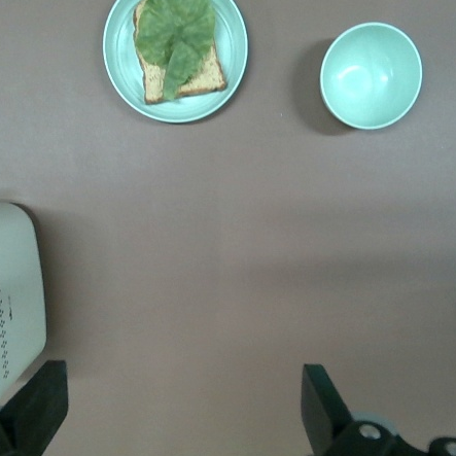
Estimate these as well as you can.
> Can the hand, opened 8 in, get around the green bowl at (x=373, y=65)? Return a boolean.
true
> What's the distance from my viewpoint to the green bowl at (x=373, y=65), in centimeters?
roughly 56.0 cm
